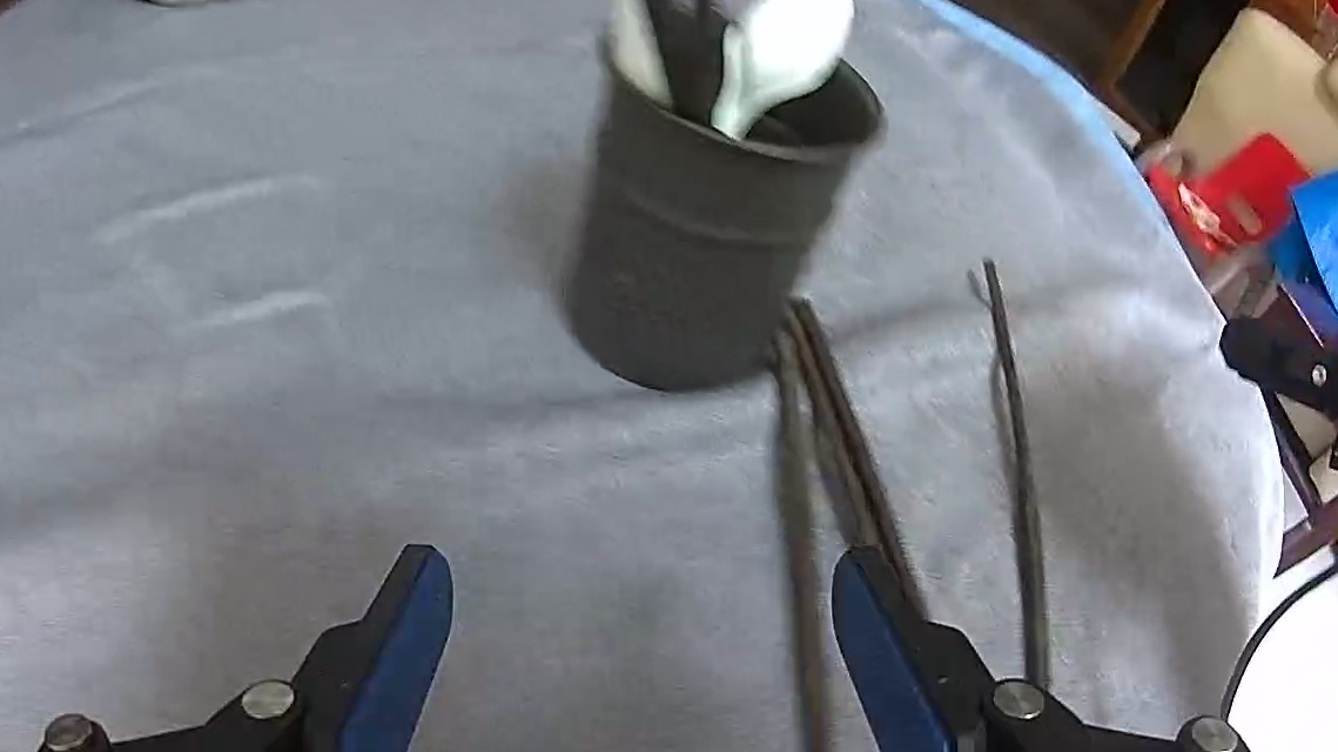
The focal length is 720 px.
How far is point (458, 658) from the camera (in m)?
0.170
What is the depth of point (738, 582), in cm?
19.9
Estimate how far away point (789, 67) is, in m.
0.193
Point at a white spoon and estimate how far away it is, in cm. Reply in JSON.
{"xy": [785, 46], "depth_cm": 19.1}
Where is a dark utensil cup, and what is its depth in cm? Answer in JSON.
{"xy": [699, 232], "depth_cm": 17.1}
